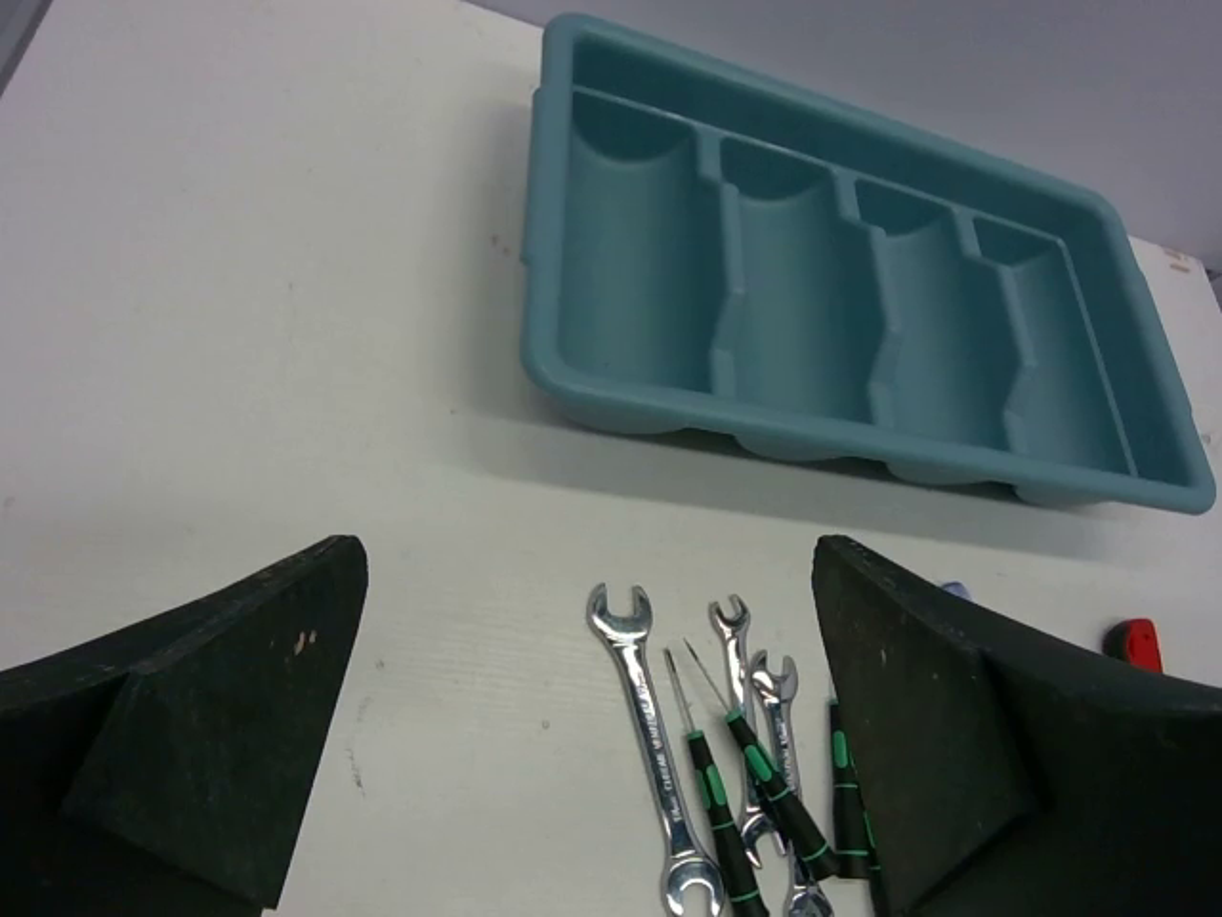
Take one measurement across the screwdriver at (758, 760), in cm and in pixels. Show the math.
Real span ≈ 14.4 cm
Opposite edges: (685, 640), (828, 875)
Span in pixels = √((828 − 685)² + (875 − 640)²) = 275 px
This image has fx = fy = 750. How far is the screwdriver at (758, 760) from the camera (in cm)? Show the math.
Depth = focal length × real span ÷ span in pixels = 750 × 14.4 ÷ 275 = 39.3 cm
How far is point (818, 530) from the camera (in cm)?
50.4
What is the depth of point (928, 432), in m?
0.555
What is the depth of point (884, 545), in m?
0.518
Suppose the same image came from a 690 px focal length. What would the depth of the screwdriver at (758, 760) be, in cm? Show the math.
Depth = focal length × real span ÷ span in pixels = 690 × 14.4 ÷ 275 = 36.1 cm
